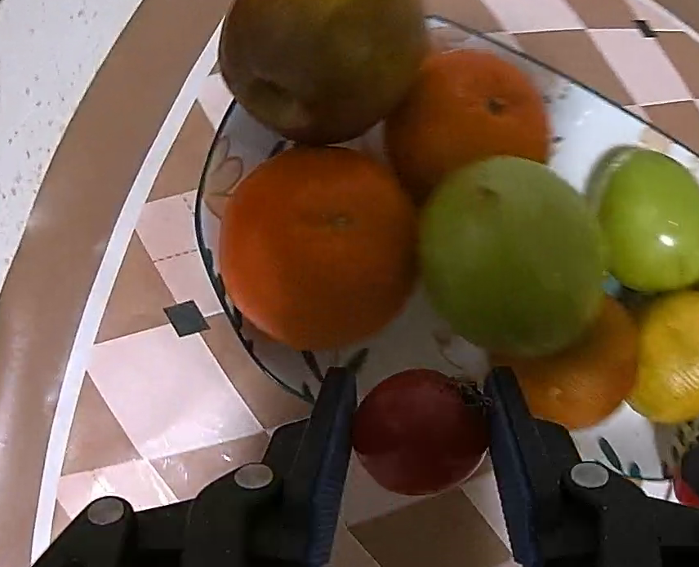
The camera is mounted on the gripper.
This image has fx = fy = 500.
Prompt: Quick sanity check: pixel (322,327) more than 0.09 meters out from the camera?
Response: Yes

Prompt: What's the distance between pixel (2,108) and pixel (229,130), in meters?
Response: 0.123 meters or so.

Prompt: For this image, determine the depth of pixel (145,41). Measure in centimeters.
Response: The camera is 19.1 centimeters from pixel (145,41).

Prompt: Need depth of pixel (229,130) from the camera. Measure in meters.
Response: I'd estimate 0.166 meters.

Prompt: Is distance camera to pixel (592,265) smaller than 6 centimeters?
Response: No

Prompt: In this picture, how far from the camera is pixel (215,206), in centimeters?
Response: 16.4 centimeters.

